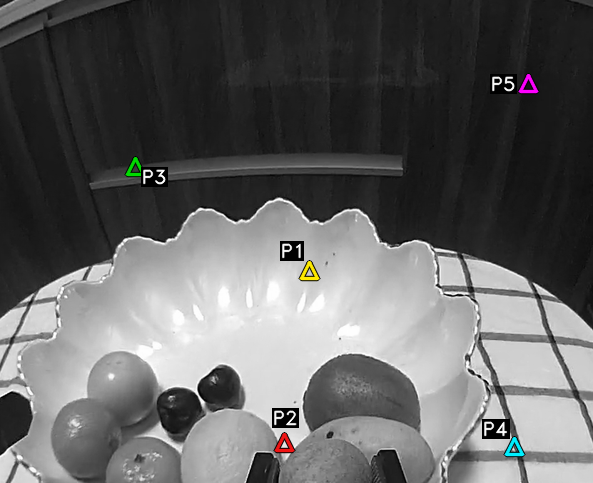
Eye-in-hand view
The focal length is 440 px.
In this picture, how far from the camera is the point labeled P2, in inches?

9.6 in

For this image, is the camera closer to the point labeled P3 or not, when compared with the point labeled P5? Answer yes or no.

no

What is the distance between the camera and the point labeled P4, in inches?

9.1 in

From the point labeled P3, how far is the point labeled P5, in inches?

26.9 in

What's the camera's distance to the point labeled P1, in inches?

13.6 in

